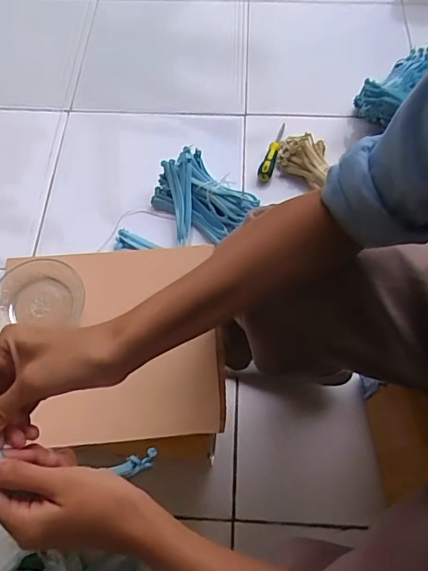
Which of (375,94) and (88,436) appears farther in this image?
(375,94)

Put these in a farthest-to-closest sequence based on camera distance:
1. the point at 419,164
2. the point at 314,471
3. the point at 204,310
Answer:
the point at 314,471 > the point at 204,310 > the point at 419,164

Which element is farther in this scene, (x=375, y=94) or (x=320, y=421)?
(x=375, y=94)

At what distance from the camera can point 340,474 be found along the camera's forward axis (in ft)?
2.342

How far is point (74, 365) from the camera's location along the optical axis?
0.309m

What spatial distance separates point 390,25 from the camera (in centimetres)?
135.1

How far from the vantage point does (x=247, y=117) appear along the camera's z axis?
0.976 metres

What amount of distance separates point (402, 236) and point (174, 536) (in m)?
0.261

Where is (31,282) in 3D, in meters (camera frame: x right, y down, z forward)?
(-0.230, -0.004, 0.596)

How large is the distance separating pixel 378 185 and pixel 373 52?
1.368 meters

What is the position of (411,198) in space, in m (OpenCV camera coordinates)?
(0.129, -0.057, 0.305)

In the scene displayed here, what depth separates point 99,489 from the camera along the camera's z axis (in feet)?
1.011

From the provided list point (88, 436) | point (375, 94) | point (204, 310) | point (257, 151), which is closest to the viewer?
point (204, 310)

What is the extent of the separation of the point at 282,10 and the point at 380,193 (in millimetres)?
1088

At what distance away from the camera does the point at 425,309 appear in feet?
1.428

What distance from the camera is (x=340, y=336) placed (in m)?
0.459

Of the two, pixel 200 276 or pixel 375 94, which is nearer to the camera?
pixel 200 276

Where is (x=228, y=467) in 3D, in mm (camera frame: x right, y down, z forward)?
(22, 283, 749)

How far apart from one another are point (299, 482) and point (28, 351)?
54.2cm

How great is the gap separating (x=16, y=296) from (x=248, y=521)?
46.6cm

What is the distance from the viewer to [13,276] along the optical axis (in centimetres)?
58.9

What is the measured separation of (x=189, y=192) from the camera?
0.881 metres
